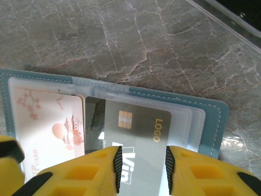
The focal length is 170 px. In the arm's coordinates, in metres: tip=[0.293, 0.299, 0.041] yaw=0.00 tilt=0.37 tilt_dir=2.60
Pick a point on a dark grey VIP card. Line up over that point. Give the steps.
Dark grey VIP card: at (141, 125)
Where the gripper would land: (150, 140)
Gap right in the image ≈ -0.006 m
Gap up in the image ≈ 0.010 m
Image right, in the arm's axes = (cos(yaw), sin(yaw)) = (cos(0.00), sin(0.00)) = (1.000, 0.000)
Image up, in the arm's axes = (-sin(yaw), cos(yaw)) = (0.000, 1.000)
Move = gap right × image right + gap up × image up = -0.006 × (1.000, 0.000) + 0.010 × (0.000, 1.000) = (-0.006, 0.010) m
Goal = tip + move = (0.293, 0.299) + (-0.006, 0.010) = (0.287, 0.309) m
Distance to move = √((-0.006)² + 0.010²) = 0.012 m
Lined up to begin with (within 0.02 m)? 0.012 < 0.02, so yes
